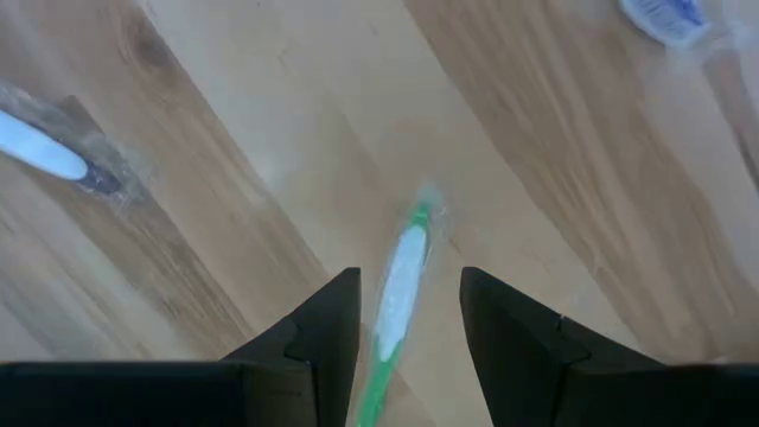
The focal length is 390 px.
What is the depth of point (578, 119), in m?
0.160
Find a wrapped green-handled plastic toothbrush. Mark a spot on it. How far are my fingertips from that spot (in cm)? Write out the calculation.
Where the fingertips would meet: pixel (417, 284), depth ≈ 11.0 cm
Wrapped green-handled plastic toothbrush: pixel (397, 295), depth ≈ 16.9 cm
Ahead = object depth - fingertip depth = 16.9 - 11.0 = 5.9 cm
Right of the fingertips ≈ -0.3 cm
Down from the fingertips ≈ 1.5 cm
Straight-line distance = sqrt(ahead^2 + right^2 + down^2) = sqrt(5.9^2 + (-0.3)^2 + 1.5^2) = 6.1 cm
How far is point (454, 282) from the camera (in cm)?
17.3
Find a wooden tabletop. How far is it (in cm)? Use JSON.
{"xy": [521, 178], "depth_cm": 16.5}
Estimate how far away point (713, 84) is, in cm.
15.9
